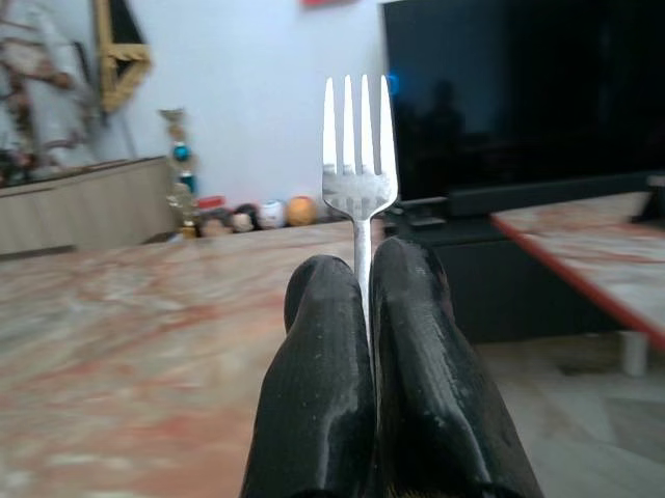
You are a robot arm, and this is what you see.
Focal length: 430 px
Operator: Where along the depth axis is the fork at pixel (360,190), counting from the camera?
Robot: 12.4 cm
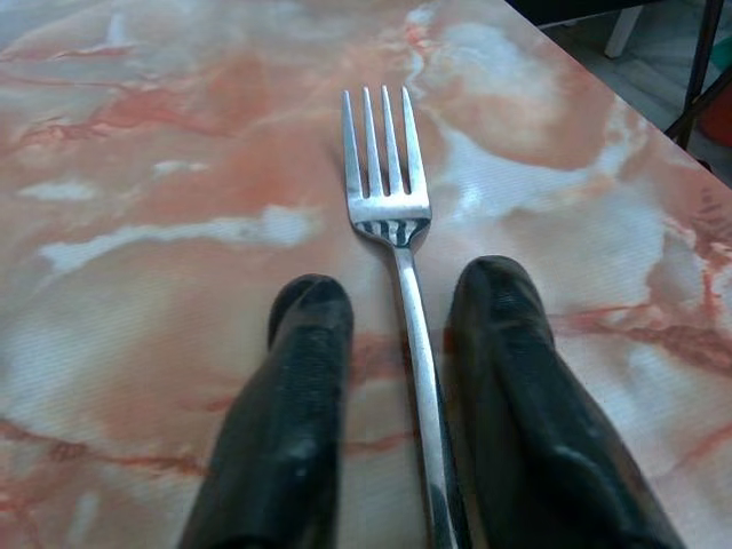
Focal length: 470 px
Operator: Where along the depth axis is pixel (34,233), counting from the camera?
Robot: 13.3 cm
